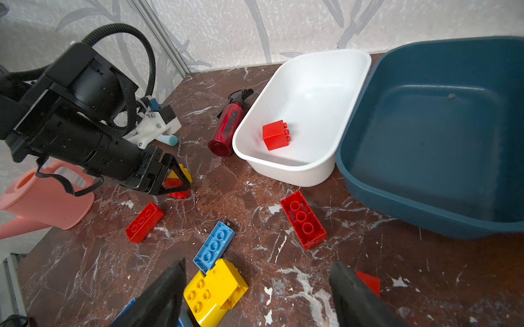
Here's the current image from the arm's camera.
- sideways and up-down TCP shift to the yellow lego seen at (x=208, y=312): 5.3 cm left, 15.8 cm down
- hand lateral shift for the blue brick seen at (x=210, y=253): 6.2 cm left
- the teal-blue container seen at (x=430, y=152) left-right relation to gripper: Right
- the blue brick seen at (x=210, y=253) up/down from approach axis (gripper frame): 14.0 cm down
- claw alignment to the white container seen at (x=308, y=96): 11.5 cm right, 3.4 cm up
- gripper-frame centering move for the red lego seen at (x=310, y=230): 7.1 cm right, 8.6 cm down
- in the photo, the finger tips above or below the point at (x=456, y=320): Above
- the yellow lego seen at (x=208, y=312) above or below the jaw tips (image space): Below
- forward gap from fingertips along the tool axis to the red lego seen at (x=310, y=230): 10.9 cm
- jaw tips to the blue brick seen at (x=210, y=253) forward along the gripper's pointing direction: 12.3 cm
